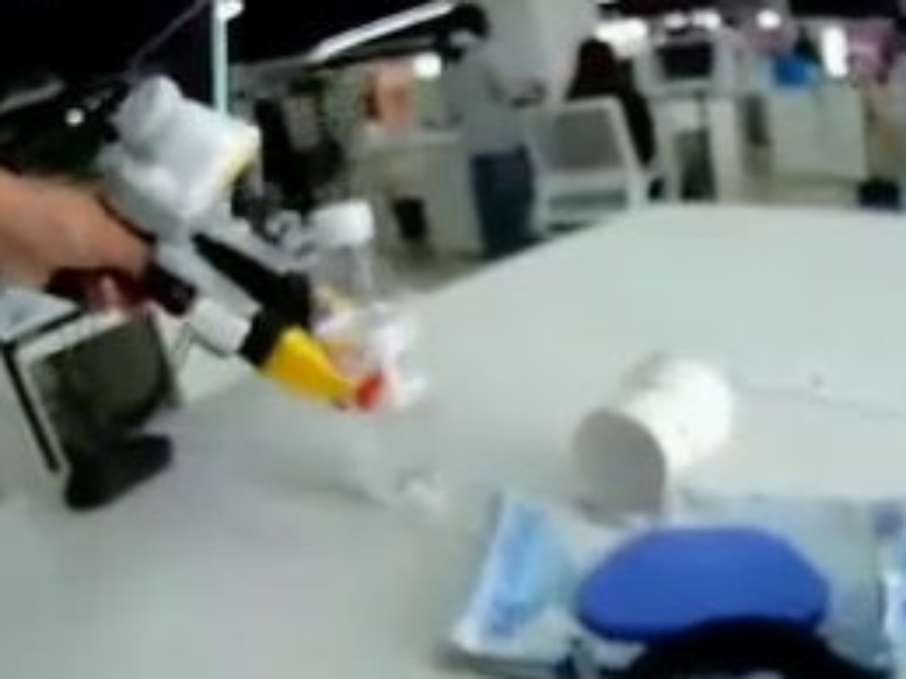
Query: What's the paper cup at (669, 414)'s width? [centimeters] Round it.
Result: About 5 cm
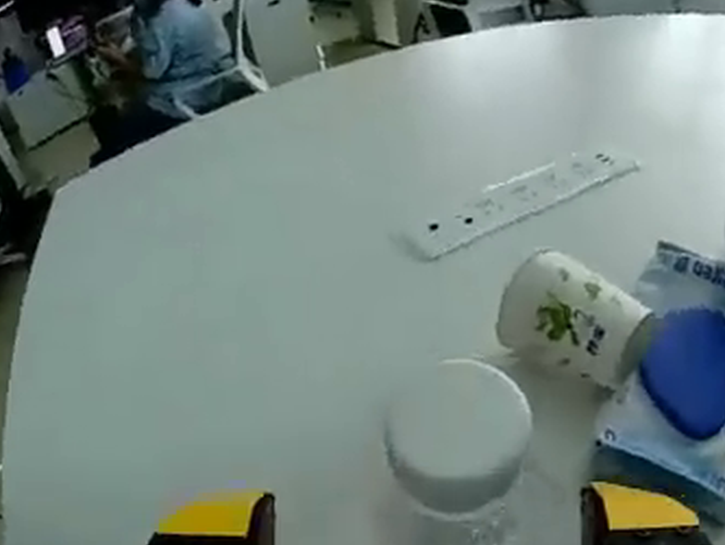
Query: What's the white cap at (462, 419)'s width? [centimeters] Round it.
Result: About 3 cm
